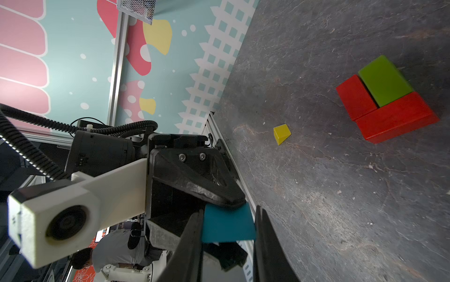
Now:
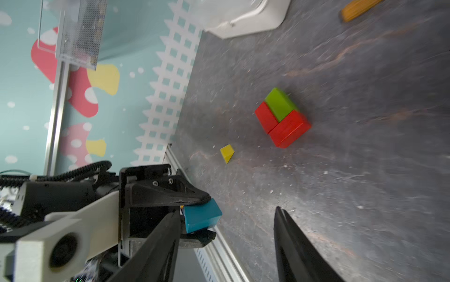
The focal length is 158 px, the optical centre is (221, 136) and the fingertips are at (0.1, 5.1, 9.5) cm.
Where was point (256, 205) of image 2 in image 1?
[312, 201]
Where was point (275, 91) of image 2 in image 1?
[381, 61]
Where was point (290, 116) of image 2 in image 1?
[402, 101]
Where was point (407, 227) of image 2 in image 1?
out of view
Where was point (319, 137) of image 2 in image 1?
[448, 139]
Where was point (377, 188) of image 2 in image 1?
out of view
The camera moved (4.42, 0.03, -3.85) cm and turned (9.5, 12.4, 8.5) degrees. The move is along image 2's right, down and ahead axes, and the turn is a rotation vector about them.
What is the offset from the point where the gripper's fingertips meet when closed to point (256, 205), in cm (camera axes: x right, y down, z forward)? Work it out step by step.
In image 1: (312, 201)
Lens distortion: small
Corrected for the turn = (312, 201) rotated by (-9.5, -12.4, -8.5) degrees = (286, 214)
Disparity in x = 286 - 256 = 30 px
Pixels from centre = 286 - 221 = 65 px
Depth = (focal length * move right - pixels from centre * move ahead) / disparity = (158 * 4.42 - 65 * (-3.85)) / 30 = (698.36 - (-250.25)) / 30 = 948.61 / 30 = 31.6 cm
Right of the camera ~ 7.0 cm
Down from the camera ~ 12.9 cm
Offset = (right, down, depth) - fingertips = (7.0, 12.9, 31.6) - (0.1, 5.1, 9.5) = (6.9, 7.8, 22.1) cm
Between the fingers? no
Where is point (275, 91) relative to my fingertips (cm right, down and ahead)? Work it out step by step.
In image 1: (381, 61)
Lens distortion: small
Corrected for the turn = (381, 61) rotated by (-9.5, -12.4, -8.5) degrees = (309, 84)
Disparity in x = 309 - 275 = 34 px
Pixels from centre = 309 - 221 = 88 px
Depth = (focal length * move right - pixels from centre * move ahead) / disparity = (158 * 4.42 - 88 * (-3.85)) / 34 = (698.36 - (-338.8)) / 34 = 1037.16 / 34 = 30.5 cm
Right of the camera ~ 10.4 cm
Down from the camera ~ -8.1 cm
Offset = (right, down, depth) - fingertips = (10.4, -8.1, 30.5) - (0.1, 5.1, 9.5) = (10.3, -13.2, 21.0) cm
Between the fingers? no
